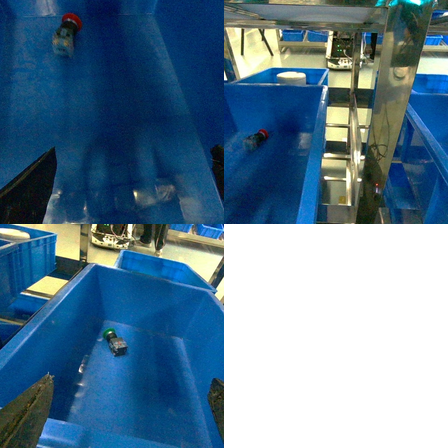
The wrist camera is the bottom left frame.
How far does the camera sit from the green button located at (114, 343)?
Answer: Roughly 47.6 cm.
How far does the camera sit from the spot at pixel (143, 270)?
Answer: Roughly 95.2 cm.
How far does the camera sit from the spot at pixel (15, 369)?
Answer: Roughly 20.9 cm.
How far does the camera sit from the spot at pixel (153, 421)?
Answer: Roughly 35.4 cm.
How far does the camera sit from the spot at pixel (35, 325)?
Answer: Roughly 24.6 cm.
